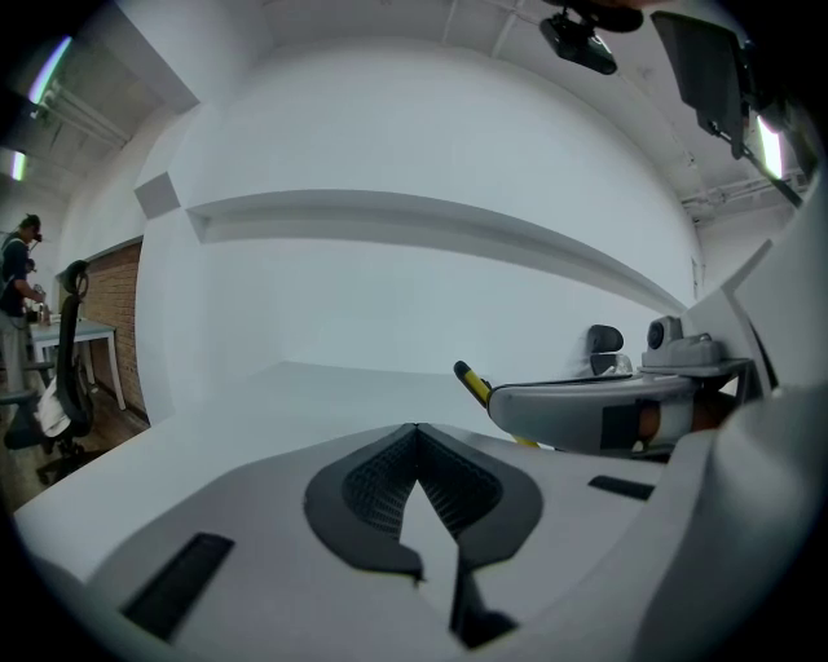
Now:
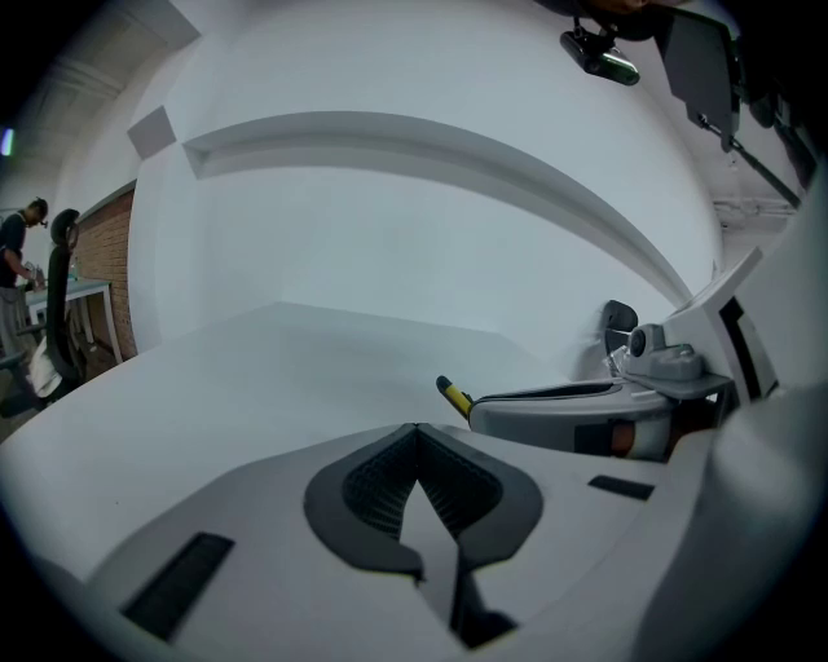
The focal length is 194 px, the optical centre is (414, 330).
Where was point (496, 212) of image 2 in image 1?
[477, 264]
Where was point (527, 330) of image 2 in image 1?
[521, 367]
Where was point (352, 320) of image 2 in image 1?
[355, 377]
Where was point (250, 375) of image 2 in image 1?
[270, 441]
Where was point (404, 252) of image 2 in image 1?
[397, 311]
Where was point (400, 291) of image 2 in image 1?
[397, 346]
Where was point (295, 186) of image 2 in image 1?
[295, 255]
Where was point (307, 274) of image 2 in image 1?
[310, 336]
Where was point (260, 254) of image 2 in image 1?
[266, 317]
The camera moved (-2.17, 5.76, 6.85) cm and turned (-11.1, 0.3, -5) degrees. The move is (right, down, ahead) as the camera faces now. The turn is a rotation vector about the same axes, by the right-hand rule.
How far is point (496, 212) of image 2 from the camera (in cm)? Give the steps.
Same point in image 1: (477, 264)
Lens distortion: too large to triangulate
Depth by eye ≈ 71.0 cm
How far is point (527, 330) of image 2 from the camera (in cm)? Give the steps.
Same point in image 1: (521, 367)
Lens distortion: too large to triangulate
Depth by eye ≈ 88.0 cm
